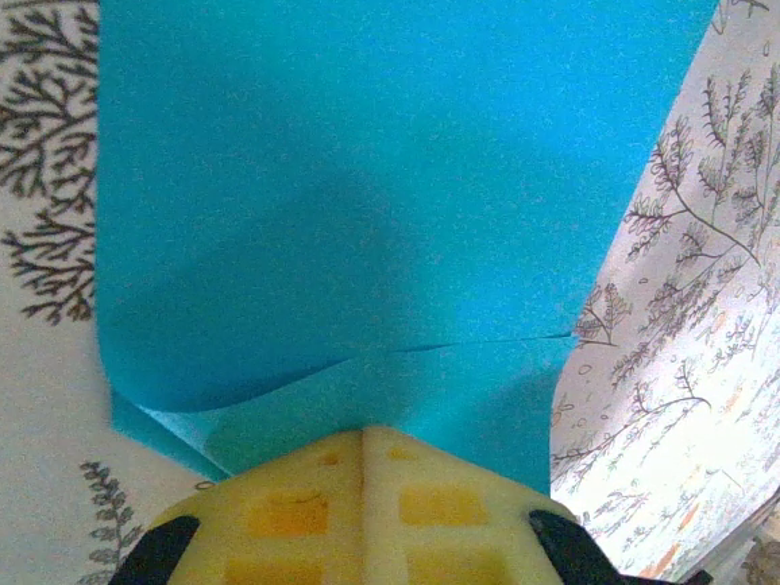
Operator: What's the image-vertical offset of the turquoise paper at pixel x=377, y=146 from the gripper's line in the wrist camera?
Robot: Up by 55 mm.
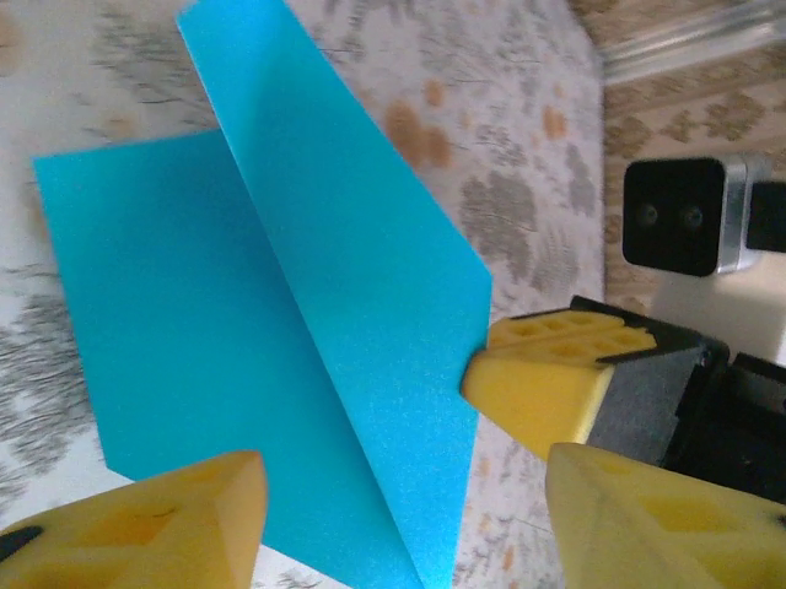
Operator: What's the image-vertical offset of the floral cloth at pixel x=482, y=88 from the gripper's line in the wrist camera?
Robot: Up by 53 mm.
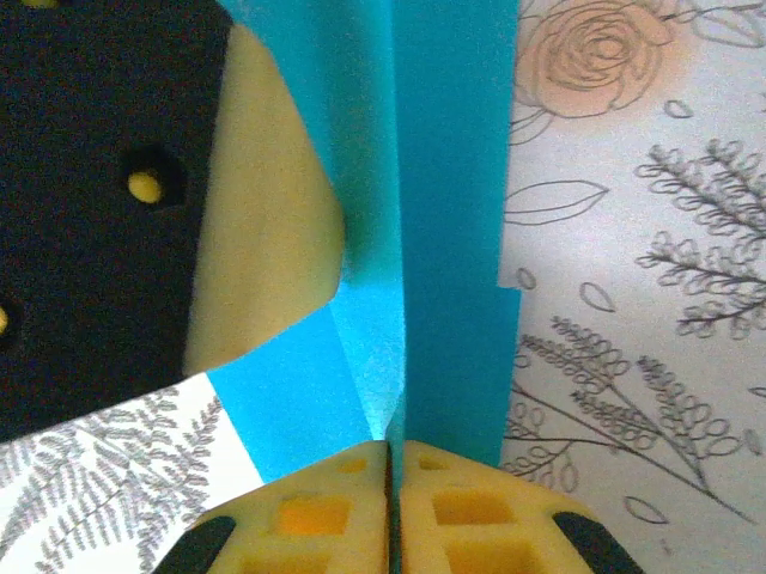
Operator: What's the image-vertical offset of the paper at pixel x=634, y=239 from the gripper's line in the wrist camera?
Robot: Up by 44 mm.
